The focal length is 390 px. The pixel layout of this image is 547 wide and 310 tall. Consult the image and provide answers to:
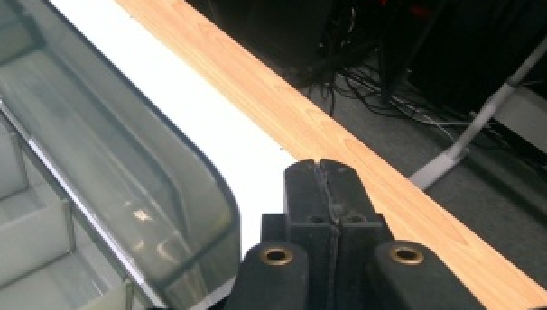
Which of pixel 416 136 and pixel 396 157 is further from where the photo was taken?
pixel 416 136

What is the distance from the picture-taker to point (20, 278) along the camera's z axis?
0.603ft

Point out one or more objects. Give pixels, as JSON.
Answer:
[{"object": "lid", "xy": [109, 159]}]

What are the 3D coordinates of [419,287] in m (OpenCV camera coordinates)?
(0.023, 0.021, 0.060)

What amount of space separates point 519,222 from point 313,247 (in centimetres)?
166.8

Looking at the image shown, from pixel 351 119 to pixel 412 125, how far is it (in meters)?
0.31

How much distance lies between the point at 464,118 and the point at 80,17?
1813 millimetres

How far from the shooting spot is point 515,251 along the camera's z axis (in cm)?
132.9

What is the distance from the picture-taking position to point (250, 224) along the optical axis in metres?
0.24

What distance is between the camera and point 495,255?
31.6 cm

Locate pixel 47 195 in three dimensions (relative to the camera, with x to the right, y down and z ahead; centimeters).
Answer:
(-12.2, 2.2, 21.4)

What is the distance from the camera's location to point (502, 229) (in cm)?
139.2

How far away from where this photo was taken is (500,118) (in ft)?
4.64

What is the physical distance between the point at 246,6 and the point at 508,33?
41.59 inches

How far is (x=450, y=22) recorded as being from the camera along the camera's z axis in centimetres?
166.5

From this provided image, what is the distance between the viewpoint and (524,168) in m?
1.74

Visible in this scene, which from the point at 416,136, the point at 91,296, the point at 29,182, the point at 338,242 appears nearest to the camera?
the point at 338,242

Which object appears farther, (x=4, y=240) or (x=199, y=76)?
(x=199, y=76)
